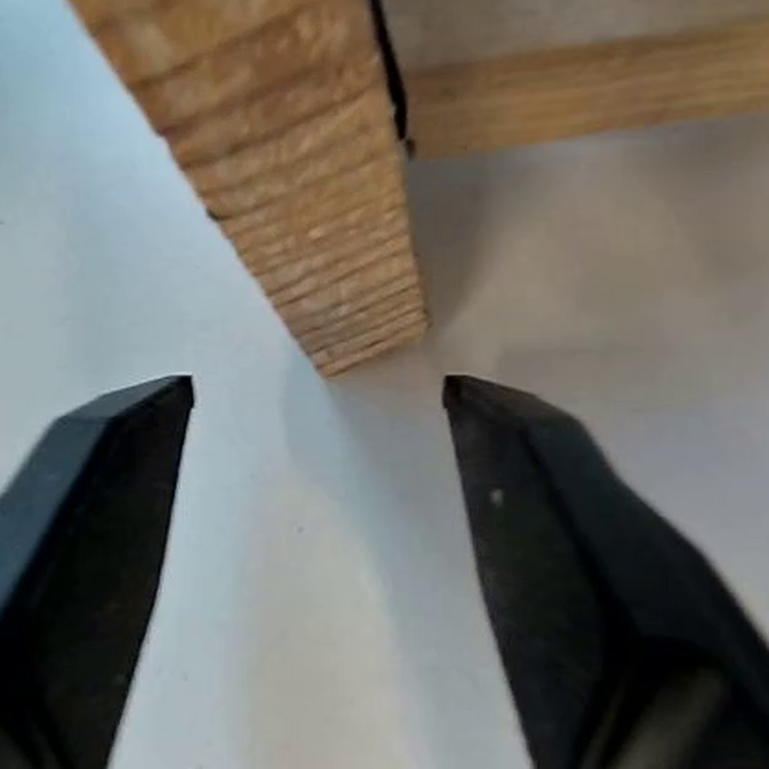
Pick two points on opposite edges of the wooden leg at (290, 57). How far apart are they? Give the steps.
Actual size ≈ 2.3 cm
Opposite edges: (167, 139), (366, 7)
Size in the image = √((366 - 167)² + (139 - 7)²) = 239 px
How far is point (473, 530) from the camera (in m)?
0.094
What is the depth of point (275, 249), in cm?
7.7
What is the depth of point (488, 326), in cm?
11.5
